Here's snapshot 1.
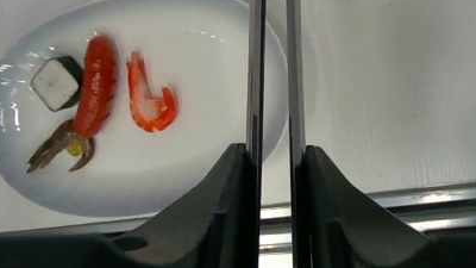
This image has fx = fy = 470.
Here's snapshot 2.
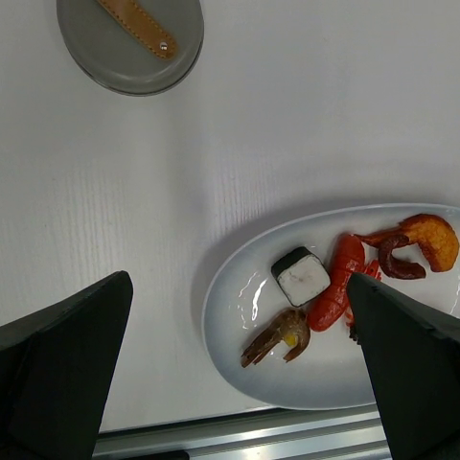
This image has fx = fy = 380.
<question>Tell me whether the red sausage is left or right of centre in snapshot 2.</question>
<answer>Right.</answer>
